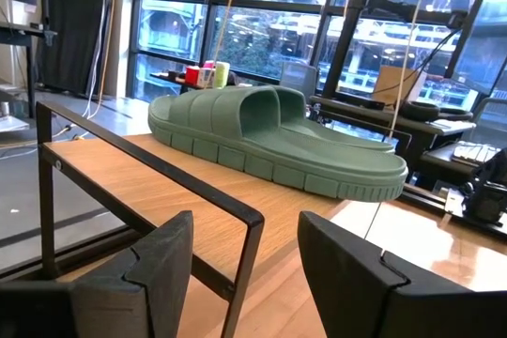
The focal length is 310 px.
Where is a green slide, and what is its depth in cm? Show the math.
Position in the image: (217, 123)
Edges: (161, 97), (404, 178)
Span in the image = sqrt((404 - 161)^2 + (178 - 97)^2) = 256 px
Physical span ≈ 20.7 cm
Distance from the camera = focal length * physical span / span in the image = 310 * 20.7 / 256 = 25.1 cm
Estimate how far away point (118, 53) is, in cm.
455.5
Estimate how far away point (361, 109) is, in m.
0.996
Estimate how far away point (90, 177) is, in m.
0.189
